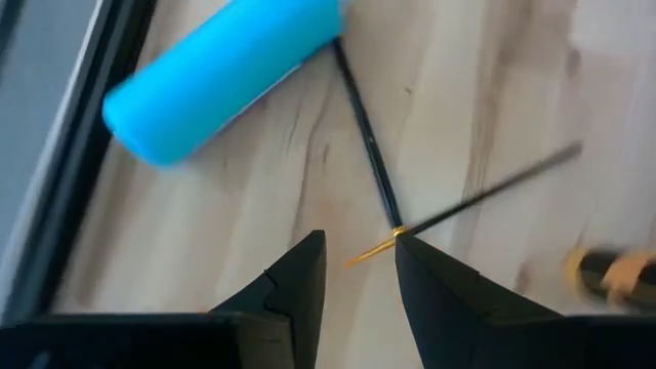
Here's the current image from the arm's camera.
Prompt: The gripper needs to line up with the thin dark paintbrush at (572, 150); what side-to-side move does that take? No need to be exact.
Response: right 0.14 m

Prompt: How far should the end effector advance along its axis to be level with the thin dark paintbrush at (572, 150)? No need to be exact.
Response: 0.11 m

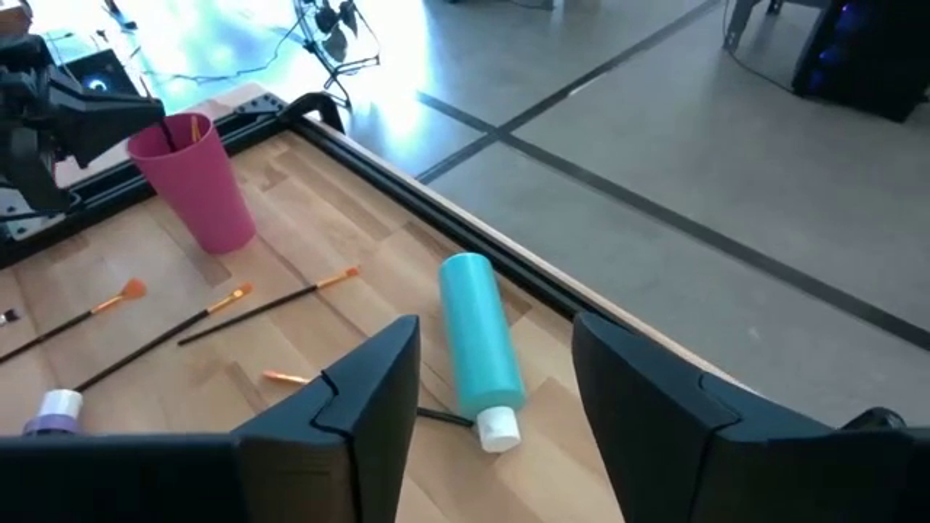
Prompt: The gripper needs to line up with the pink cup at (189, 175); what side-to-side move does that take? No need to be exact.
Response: left 0.26 m

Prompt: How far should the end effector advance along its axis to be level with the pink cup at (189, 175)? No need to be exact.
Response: 0.33 m

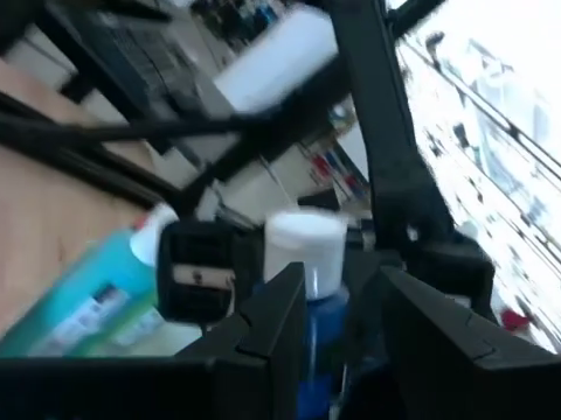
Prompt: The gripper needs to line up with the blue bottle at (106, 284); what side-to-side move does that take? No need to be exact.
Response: left 0.15 m

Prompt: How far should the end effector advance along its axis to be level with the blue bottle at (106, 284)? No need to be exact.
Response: 0.14 m

